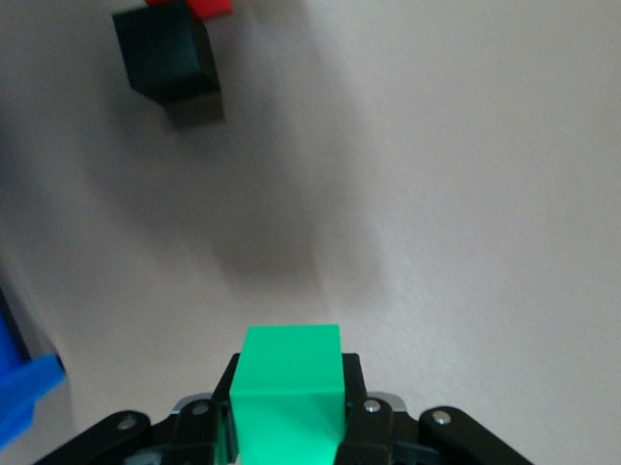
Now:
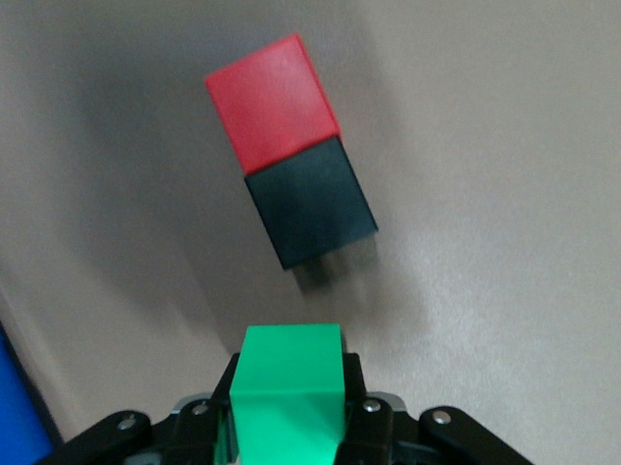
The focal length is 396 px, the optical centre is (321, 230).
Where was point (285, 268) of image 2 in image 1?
[158, 101]
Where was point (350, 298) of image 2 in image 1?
[224, 153]
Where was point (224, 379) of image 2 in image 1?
on the gripper
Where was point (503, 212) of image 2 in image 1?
[340, 92]
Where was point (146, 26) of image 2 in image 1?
out of view
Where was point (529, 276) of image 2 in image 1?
[359, 142]
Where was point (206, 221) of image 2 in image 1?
[116, 90]
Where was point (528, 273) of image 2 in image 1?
[358, 139]
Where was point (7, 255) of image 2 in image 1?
out of view
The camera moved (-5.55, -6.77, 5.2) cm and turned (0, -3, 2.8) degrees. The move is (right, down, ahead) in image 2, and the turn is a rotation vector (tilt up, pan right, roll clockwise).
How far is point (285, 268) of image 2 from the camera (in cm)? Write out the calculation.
Same point in image 1: (158, 101)
Lens distortion: small
Without the rotation = (158, 101) rotated by (0, 3, -2.8) degrees = (176, 111)
Parallax in y = 111 - 268 = -157 px
Pixels from centre = 111 - 230 = -119 px
Depth = (focal length × move down - pixels from centre × move ahead) / parallax = (396 × (-6.77) - (-119) × 5.2) / (-157) = (-2680.92 - (-618.8)) / (-157) = -2062.12 / (-157) = 13.1 cm
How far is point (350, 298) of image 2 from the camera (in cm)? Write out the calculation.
Same point in image 1: (224, 153)
Lens distortion: small
Without the rotation = (224, 153) rotated by (0, 3, -2.8) degrees = (242, 158)
Parallax in y = 158 - 298 = -140 px
Pixels from centre = 158 - 230 = -72 px
Depth = (focal length × move down - pixels from centre × move ahead) / parallax = (396 × (-6.77) - (-72) × 5.2) / (-140) = (-2680.92 - (-374.4)) / (-140) = -2306.52 / (-140) = 16.5 cm
